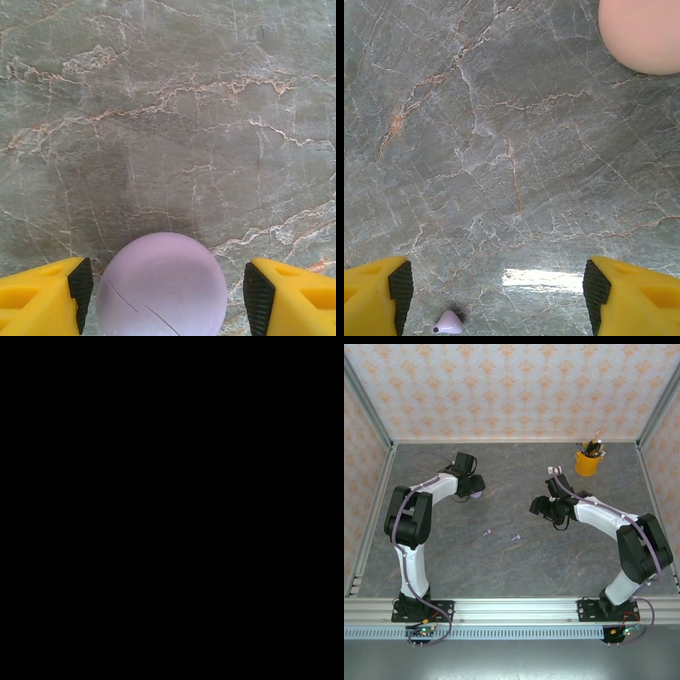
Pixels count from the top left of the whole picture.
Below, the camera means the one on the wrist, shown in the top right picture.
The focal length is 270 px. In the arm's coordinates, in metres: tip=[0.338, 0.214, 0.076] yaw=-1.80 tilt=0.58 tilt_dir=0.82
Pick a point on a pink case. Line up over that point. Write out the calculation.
Pink case: pixel (662, 32)
Spot straight below the gripper: (552, 215)
Offset right in the image ≈ 0.043 m
Offset up in the image ≈ 0.080 m
Image right, in the arm's axes = (cos(yaw), sin(yaw)) = (cos(-1.80), sin(-1.80)) = (-0.227, -0.974)
Image up, in the arm's axes = (-sin(yaw), cos(yaw)) = (0.974, -0.227)
Move = offset right × image right + offset up × image up = 0.043 × (-0.227, -0.974) + 0.080 × (0.974, -0.227) = (0.068, -0.060) m
Target = tip + move = (0.338, 0.214) + (0.068, -0.060) = (0.406, 0.154) m
Length of the move = √(0.068² + (-0.060)²) = 0.091 m
Lined up before the move (within 0.02 m)? 0.091 ≥ 0.02, so no
